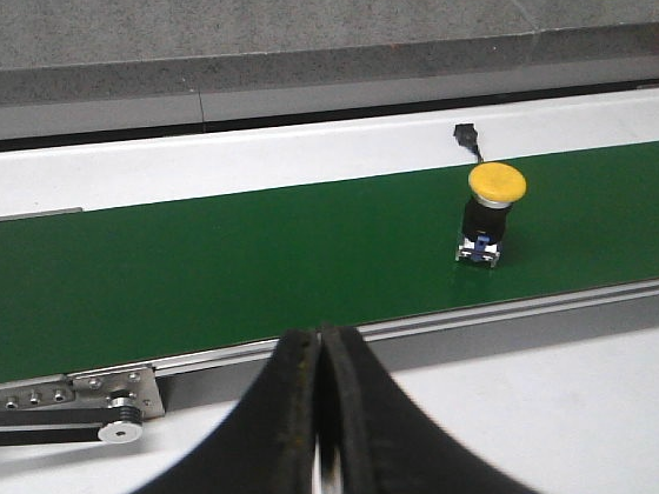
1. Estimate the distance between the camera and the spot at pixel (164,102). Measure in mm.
It's roughly 611 millimetres from the lens.
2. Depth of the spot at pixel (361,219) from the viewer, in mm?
Somewhere near 466 millimetres.
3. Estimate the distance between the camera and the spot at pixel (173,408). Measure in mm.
425 millimetres from the camera.
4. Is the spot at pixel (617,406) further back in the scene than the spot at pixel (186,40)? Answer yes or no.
No
